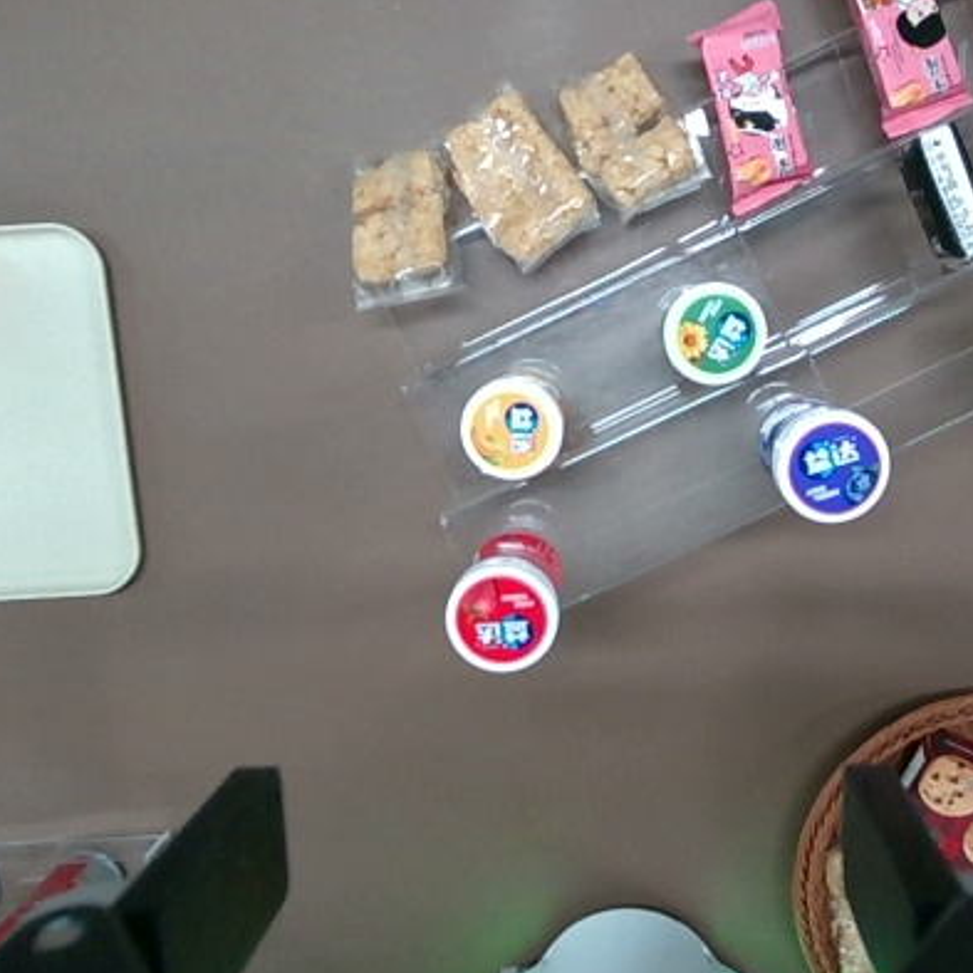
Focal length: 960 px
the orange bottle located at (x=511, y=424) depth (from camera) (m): 0.517
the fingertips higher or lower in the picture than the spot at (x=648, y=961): higher
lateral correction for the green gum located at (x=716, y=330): right
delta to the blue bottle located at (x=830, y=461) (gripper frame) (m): 0.103 to the right / 0.007 up / 0.309 forward
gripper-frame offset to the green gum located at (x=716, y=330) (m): 0.053 to the right / 0.069 up / 0.372 forward
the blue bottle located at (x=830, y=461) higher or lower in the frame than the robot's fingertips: higher
